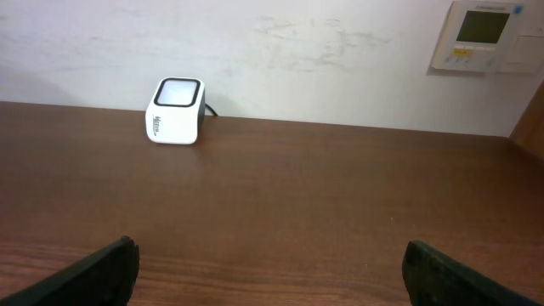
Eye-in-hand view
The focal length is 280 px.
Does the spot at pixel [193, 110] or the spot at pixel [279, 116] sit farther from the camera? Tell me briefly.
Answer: It would be the spot at pixel [279, 116].
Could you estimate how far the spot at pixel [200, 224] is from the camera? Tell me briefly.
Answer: The spot at pixel [200, 224] sits about 33.1 centimetres away.
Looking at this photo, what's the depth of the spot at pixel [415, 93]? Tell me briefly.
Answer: The depth is 60.1 centimetres.
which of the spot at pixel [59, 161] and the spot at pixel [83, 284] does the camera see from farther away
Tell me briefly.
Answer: The spot at pixel [59, 161] is deeper.
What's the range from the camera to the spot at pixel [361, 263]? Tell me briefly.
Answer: About 29.9 centimetres.
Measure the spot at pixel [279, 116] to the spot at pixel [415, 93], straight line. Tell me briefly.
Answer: About 30.2 centimetres, straight-line.
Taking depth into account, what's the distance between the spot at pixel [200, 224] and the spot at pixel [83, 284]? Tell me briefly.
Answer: Roughly 27.2 centimetres in a straight line.
